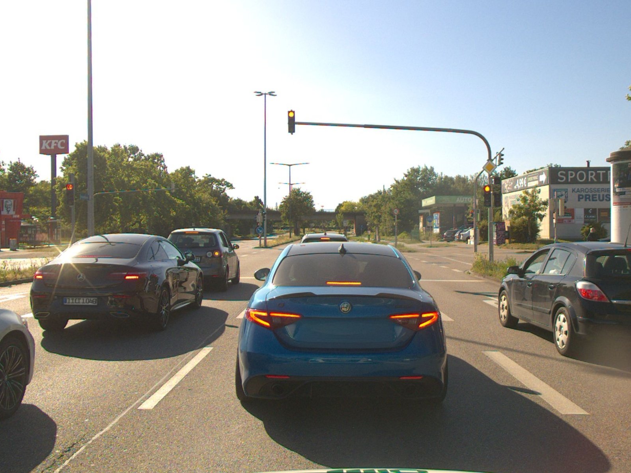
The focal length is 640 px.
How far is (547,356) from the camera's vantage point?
26.5ft

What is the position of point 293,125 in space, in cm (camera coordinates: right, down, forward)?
(-86, -415, 2488)

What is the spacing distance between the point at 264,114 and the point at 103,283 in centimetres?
5423

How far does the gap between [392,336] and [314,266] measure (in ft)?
3.29

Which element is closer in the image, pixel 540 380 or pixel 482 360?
pixel 540 380

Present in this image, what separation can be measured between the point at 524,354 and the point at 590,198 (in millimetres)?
51679

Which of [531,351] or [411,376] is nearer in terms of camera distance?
[411,376]

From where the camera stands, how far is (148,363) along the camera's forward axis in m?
7.60

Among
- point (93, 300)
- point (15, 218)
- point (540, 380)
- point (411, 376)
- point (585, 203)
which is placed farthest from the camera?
point (15, 218)

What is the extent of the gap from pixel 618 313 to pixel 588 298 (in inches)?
15.0

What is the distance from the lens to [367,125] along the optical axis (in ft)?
82.3

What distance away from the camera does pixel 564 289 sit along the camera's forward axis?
27.4 ft

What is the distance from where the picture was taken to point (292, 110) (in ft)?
81.3

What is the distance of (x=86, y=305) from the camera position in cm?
902

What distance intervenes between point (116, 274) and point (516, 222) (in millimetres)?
50125

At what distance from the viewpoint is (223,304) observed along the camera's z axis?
13503 mm

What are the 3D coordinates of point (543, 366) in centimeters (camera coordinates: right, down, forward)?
(268, 146, 739)

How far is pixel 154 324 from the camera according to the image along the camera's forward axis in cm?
980

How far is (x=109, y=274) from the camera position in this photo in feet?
29.7

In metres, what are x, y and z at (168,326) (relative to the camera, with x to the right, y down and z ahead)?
(-2.29, 1.33, 10.04)

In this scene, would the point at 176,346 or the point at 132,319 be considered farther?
the point at 132,319

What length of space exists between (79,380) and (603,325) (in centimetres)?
600

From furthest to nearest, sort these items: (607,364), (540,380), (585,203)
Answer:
(585,203) > (607,364) > (540,380)
